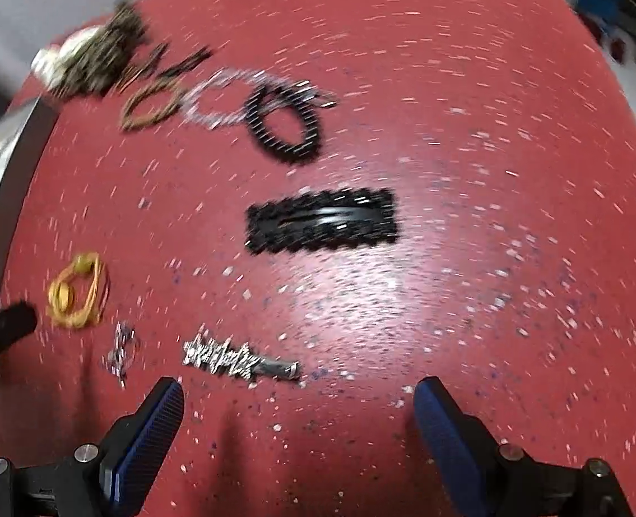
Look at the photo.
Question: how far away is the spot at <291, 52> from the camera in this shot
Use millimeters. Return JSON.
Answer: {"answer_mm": 235}

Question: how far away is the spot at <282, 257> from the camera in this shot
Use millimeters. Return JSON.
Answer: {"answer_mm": 182}

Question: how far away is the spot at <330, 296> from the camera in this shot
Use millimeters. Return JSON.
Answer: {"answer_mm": 171}

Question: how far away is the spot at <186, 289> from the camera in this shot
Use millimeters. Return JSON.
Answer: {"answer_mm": 183}

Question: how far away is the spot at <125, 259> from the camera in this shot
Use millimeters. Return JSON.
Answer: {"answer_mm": 196}

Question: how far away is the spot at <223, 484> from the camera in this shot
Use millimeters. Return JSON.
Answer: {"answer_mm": 147}

